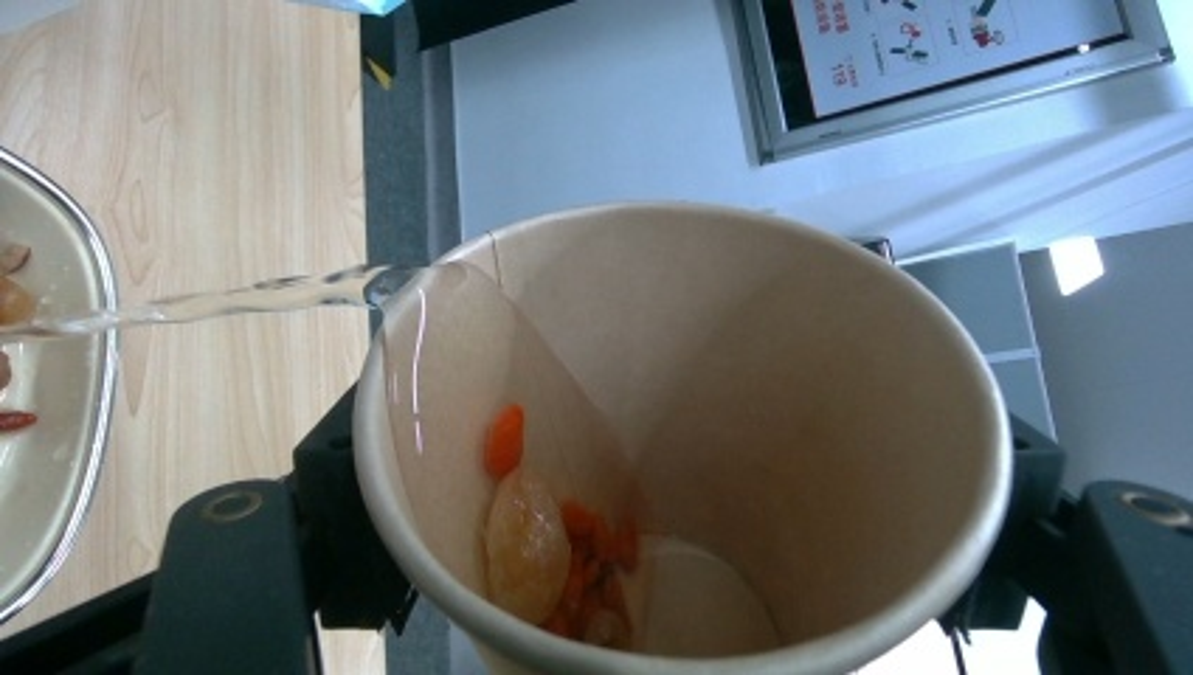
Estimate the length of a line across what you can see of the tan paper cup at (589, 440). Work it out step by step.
True size: about 7.1 cm
Endpoints: (355, 440), (1008, 440)
Size in pixels = 1008 - 355 = 653 px
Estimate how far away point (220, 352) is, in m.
0.376
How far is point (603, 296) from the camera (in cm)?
11.0
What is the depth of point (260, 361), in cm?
40.2
